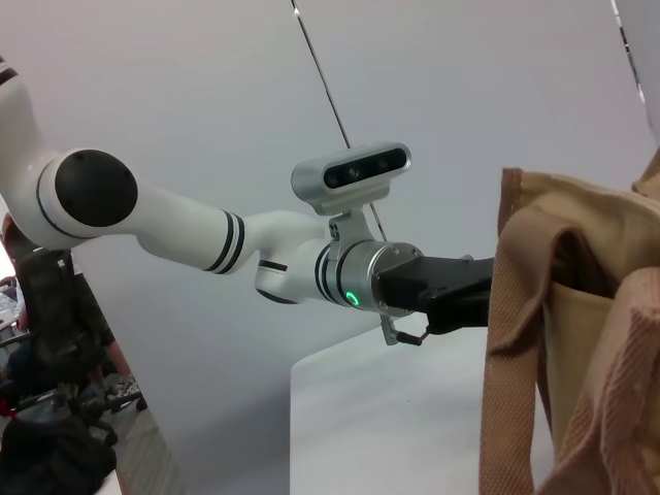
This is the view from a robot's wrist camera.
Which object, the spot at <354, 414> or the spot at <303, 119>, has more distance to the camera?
The spot at <303, 119>.
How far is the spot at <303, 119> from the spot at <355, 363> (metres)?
0.33 m.
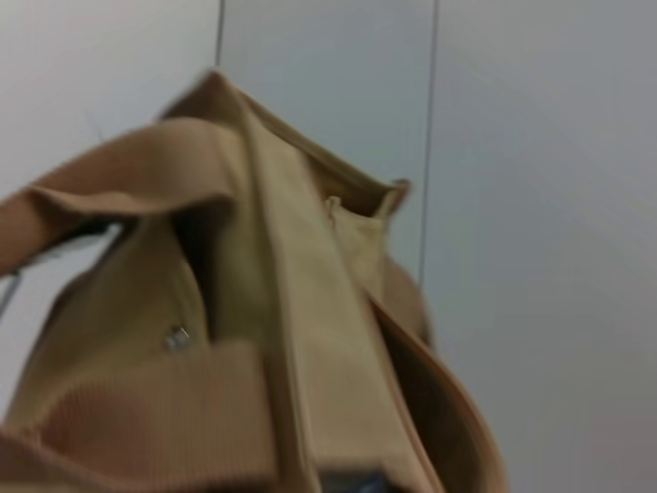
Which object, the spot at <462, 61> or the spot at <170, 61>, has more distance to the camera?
The spot at <170, 61>.
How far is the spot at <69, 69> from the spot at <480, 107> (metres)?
0.51 m.
